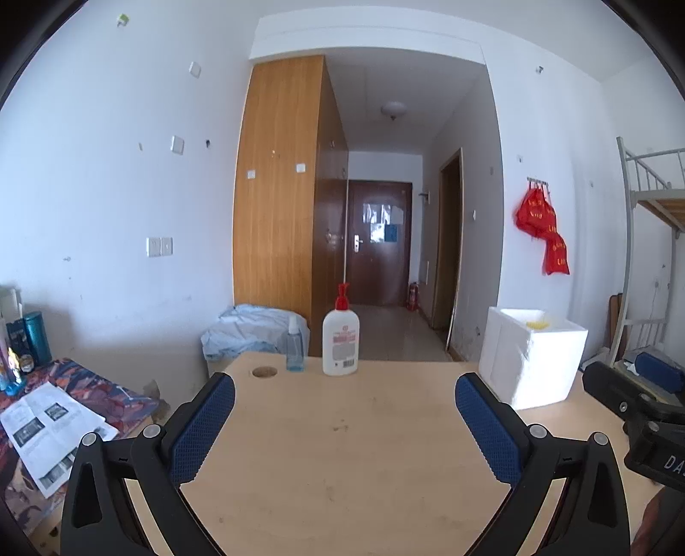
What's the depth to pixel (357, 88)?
1.92 metres
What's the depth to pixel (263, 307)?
1.76 metres
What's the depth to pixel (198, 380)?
1.35 metres
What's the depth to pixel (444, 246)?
2.83 metres
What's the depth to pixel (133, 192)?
0.76 metres
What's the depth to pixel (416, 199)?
3.89 metres
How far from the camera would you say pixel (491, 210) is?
1.62 metres
